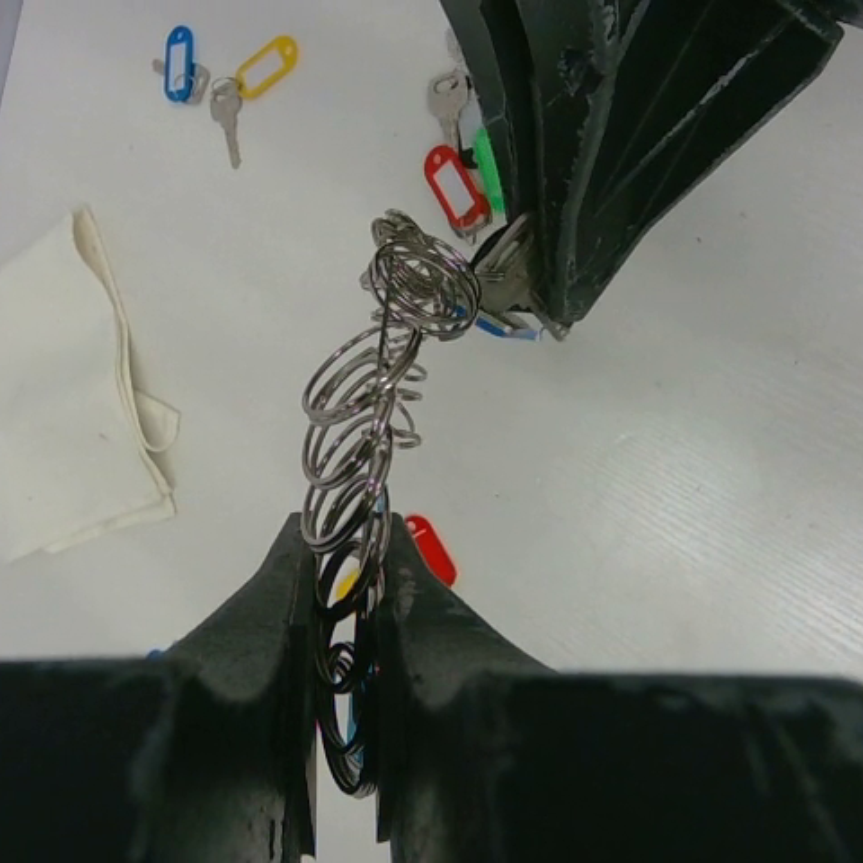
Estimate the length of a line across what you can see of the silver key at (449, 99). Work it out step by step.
True span: about 3.8 cm
Edges: (449, 72), (449, 144)
Span in the image = 144 - 72 = 72 px
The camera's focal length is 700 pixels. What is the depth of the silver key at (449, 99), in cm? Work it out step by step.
Depth = focal length * true span / span in the image = 700 * 3.8 / 72 = 36.9 cm
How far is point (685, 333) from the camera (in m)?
0.339
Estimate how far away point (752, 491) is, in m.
0.334
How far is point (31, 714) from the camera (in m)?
0.032
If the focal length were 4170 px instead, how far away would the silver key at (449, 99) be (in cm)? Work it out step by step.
Depth = focal length * true span / span in the image = 4170 * 3.8 / 72 = 220.1 cm
